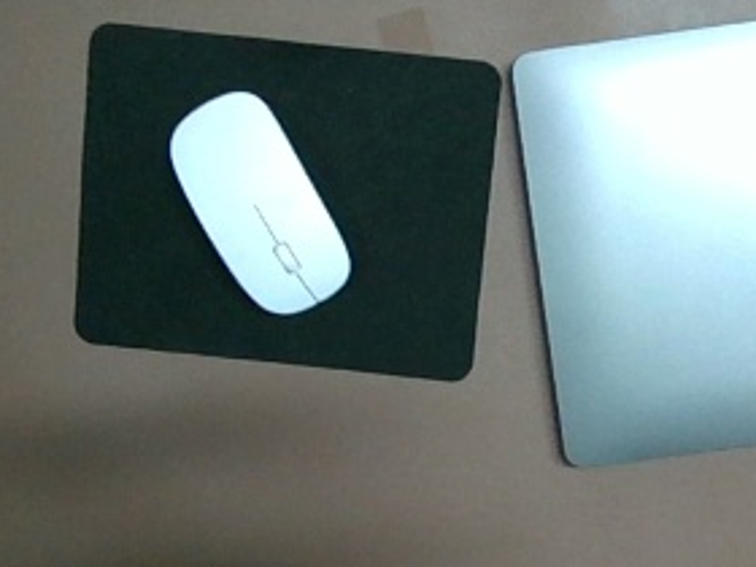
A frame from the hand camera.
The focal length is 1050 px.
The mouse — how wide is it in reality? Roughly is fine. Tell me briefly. The mouse: about 58 millimetres.
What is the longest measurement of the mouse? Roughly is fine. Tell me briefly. Probably 110 millimetres.
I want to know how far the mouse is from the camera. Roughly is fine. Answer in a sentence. The mouse sits about 507 millimetres away.
